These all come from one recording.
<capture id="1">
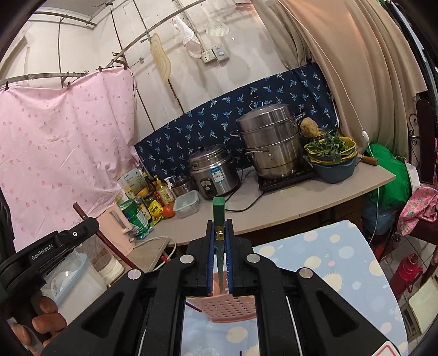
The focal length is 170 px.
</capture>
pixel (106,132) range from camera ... 91.1 cm
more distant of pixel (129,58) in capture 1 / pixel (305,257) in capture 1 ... pixel (129,58) in capture 1
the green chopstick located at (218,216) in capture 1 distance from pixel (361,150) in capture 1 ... 113.9 cm
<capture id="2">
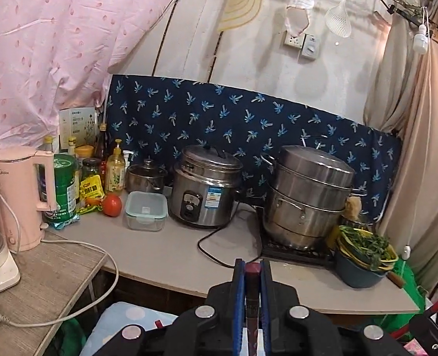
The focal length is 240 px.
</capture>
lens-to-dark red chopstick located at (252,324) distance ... 10.7 cm
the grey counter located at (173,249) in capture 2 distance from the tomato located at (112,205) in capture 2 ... 28.0 cm
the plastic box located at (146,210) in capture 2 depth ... 76.2 cm
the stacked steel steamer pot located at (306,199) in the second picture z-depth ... 70.1 cm
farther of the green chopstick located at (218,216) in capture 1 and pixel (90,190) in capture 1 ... pixel (90,190) in capture 1
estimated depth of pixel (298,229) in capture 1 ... 70.6 cm
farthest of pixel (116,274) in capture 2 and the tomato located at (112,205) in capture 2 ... the tomato located at (112,205) in capture 2
